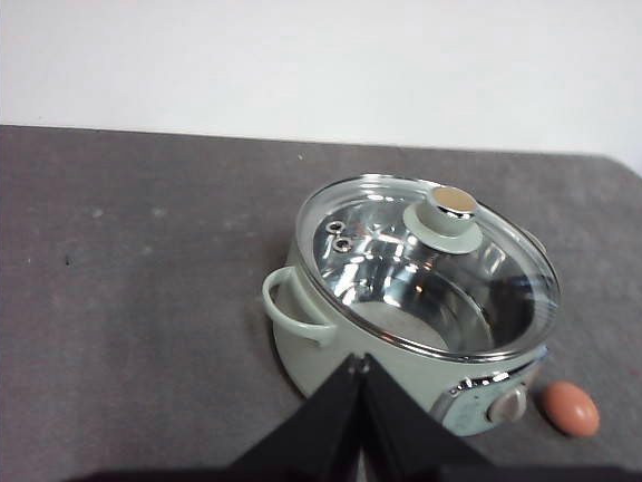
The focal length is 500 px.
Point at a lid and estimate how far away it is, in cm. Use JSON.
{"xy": [424, 267], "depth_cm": 54.1}
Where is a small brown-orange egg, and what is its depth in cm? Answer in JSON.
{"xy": [572, 412], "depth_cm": 48.4}
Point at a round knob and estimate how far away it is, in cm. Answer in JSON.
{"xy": [508, 407], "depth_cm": 39.3}
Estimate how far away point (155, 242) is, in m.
0.568
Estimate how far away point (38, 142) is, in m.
0.656
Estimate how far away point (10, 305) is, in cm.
45.9
